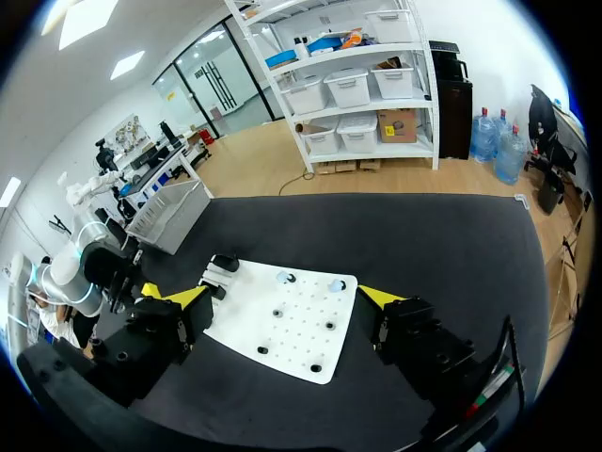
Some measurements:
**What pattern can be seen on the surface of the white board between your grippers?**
Rows of small dots or holes

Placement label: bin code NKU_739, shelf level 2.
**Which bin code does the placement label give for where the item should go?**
The label gives the bin code NKU_739.

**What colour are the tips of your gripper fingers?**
Yellow

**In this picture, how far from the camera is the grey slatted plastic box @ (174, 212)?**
476 millimeters

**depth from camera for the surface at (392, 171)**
1415 millimeters

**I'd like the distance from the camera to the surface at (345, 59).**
1214 millimeters

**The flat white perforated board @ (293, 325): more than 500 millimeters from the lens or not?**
nope

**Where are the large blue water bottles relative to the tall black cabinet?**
The water bottles are on the floor to the right of the black cabinet.

